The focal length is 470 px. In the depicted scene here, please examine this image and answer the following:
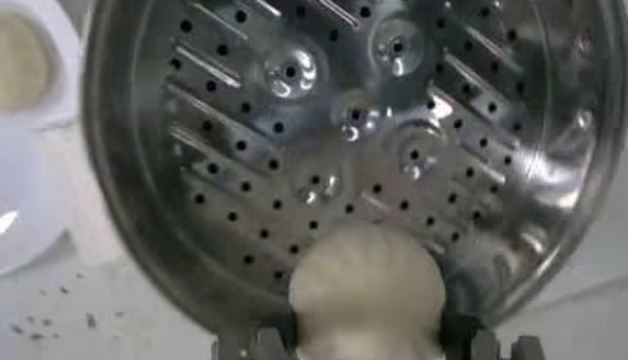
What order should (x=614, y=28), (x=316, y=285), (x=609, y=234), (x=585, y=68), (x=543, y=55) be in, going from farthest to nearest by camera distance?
1. (x=609, y=234)
2. (x=543, y=55)
3. (x=585, y=68)
4. (x=614, y=28)
5. (x=316, y=285)

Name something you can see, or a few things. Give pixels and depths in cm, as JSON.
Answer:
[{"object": "baozi", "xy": [366, 297], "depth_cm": 21.7}, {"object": "perforated tray", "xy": [356, 104], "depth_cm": 31.3}]

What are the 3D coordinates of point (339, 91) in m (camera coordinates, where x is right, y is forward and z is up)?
(0.017, 0.311, 0.057)

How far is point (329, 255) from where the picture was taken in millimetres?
232

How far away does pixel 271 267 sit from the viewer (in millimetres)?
333

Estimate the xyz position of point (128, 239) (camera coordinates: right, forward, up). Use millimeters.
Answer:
(-95, 249, -31)

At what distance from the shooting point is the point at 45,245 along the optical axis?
1.462 feet

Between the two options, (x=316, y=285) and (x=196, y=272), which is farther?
(x=196, y=272)

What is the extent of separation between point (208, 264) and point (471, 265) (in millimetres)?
176

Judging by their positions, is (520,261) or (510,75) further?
(510,75)

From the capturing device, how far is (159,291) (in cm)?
25.6

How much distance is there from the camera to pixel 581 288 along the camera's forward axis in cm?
54.7

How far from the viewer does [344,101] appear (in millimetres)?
313

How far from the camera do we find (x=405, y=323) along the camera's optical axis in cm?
21.3

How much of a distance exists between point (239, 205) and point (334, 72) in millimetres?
108

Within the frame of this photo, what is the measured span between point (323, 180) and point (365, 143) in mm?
38

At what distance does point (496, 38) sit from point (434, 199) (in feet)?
0.385

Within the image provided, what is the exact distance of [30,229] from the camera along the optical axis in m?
0.447
